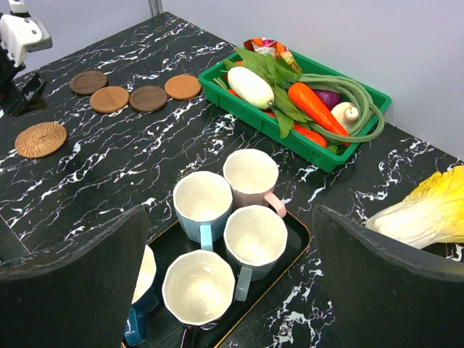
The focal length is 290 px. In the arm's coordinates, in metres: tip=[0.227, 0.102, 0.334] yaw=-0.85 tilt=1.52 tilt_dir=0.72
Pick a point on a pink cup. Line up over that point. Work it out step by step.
Pink cup: pixel (250, 172)
Spot straight below the gripper: (225, 308)
Offset right in the picture ≈ 0.036 m
Offset up in the picture ≈ 0.204 m
Picture right, in the arm's axes = (cos(yaw), sin(yaw)) = (cos(-0.85), sin(-0.85)) = (0.660, -0.751)
Picture up, in the arm's axes = (-sin(yaw), cos(yaw)) = (0.751, 0.660)
Move = offset right × picture right + offset up × picture up = 0.036 × (0.660, -0.751) + 0.204 × (0.751, 0.660) = (0.177, 0.108) m
New position = tip + move = (0.227, 0.102) + (0.177, 0.108) = (0.404, 0.210) m
Length of the move = √(0.177² + 0.108²) = 0.207 m
Lined up before the move (within 0.02 m)? 0.207 ≥ 0.02, so no
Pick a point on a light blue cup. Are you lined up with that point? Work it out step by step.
Light blue cup: pixel (201, 193)
Spot straight below the gripper: (225, 308)
Offset right in the picture ≈ -0.037 m
Offset up in the picture ≈ 0.162 m
Picture right, in the arm's axes = (cos(yaw), sin(yaw)) = (cos(-0.85), sin(-0.85)) = (0.660, -0.751)
Picture up, in the arm's axes = (-sin(yaw), cos(yaw)) = (0.751, 0.660)
Move = offset right × picture right + offset up × picture up = -0.037 × (0.660, -0.751) + 0.162 × (0.751, 0.660) = (0.097, 0.135) m
New position = tip + move = (0.227, 0.102) + (0.097, 0.135) = (0.324, 0.237) m
Length of the move = √(0.097² + 0.135²) = 0.166 m
Lined up (within 0.02 m)? 0.166 ≥ 0.02, so no
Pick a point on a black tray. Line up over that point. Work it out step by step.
Black tray: pixel (164, 331)
Spot straight below the gripper: (225, 308)
Offset right in the picture ≈ -0.084 m
Offset up in the picture ≈ -0.006 m
Picture right, in the arm's axes = (cos(yaw), sin(yaw)) = (cos(-0.85), sin(-0.85)) = (0.660, -0.751)
Picture up, in the arm's axes = (-sin(yaw), cos(yaw)) = (0.751, 0.660)
Move = offset right × picture right + offset up × picture up = -0.084 × (0.660, -0.751) + (-0.006) × (0.751, 0.660) = (-0.060, 0.059) m
New position = tip + move = (0.227, 0.102) + (-0.060, 0.059) = (0.167, 0.161) m
Length of the move = √((-0.060)² + 0.059²) = 0.084 m
Lined up before the move (within 0.02 m)? 0.084 ≥ 0.02, so no
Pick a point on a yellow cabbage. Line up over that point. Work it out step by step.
Yellow cabbage: pixel (428, 217)
Spot straight below the gripper: (225, 308)
Offset right in the picture ≈ 0.312 m
Offset up in the picture ≈ 0.139 m
Picture right, in the arm's axes = (cos(yaw), sin(yaw)) = (cos(-0.85), sin(-0.85)) = (0.660, -0.751)
Picture up, in the arm's axes = (-sin(yaw), cos(yaw)) = (0.751, 0.660)
Move = offset right × picture right + offset up × picture up = 0.312 × (0.660, -0.751) + 0.139 × (0.751, 0.660) = (0.310, -0.143) m
New position = tip + move = (0.227, 0.102) + (0.310, -0.143) = (0.537, -0.041) m
Length of the move = √(0.310² + (-0.143)²) = 0.341 m
Lined up before the move (within 0.02 m)? 0.341 ≥ 0.02, so no
